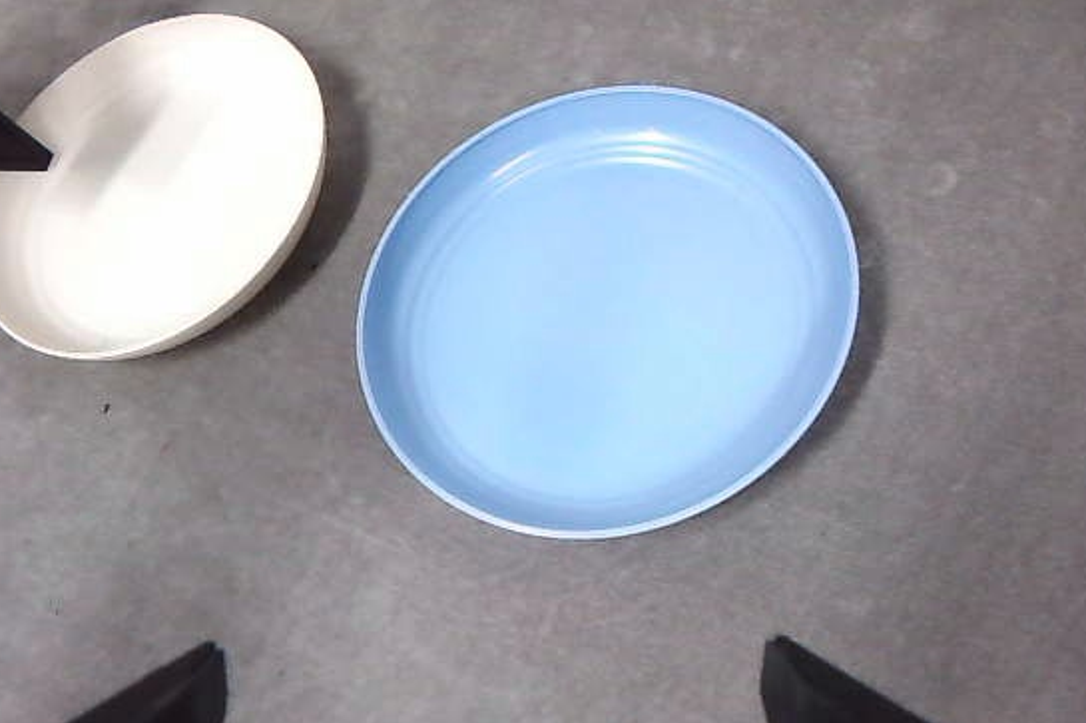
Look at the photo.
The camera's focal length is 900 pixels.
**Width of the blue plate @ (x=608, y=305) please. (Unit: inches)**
7.8in

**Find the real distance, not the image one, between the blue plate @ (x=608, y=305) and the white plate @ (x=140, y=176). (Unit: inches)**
10.6in

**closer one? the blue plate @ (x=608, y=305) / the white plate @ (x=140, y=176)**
The blue plate

